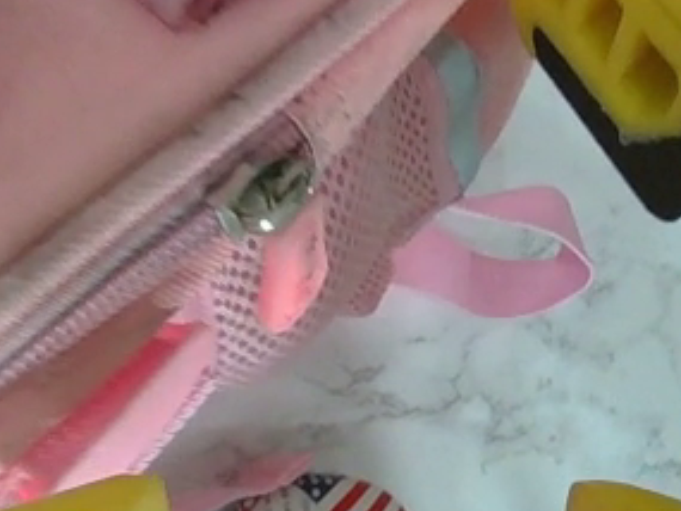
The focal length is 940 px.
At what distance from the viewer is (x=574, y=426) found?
383 millimetres

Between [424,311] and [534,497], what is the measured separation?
9.0 centimetres

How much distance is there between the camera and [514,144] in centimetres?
37.6

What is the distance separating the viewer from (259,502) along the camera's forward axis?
0.901ft

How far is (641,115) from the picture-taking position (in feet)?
0.42

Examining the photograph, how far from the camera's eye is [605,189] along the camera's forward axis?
0.41m

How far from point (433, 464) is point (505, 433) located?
3.8cm

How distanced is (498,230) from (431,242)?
0.04 metres

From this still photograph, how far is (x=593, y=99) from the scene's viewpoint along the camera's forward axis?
0.452ft

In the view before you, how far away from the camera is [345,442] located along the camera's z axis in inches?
12.35

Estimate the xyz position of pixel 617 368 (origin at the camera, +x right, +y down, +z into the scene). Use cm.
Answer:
(12.0, 4.9, 40.3)

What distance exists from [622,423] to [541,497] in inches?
2.31

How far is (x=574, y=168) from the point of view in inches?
15.63

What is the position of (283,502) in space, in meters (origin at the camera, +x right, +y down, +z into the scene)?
(-0.017, 0.071, 0.272)

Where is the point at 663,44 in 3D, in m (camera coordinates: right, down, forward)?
(0.042, -0.028, 0.121)

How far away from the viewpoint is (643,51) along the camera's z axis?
0.13 metres
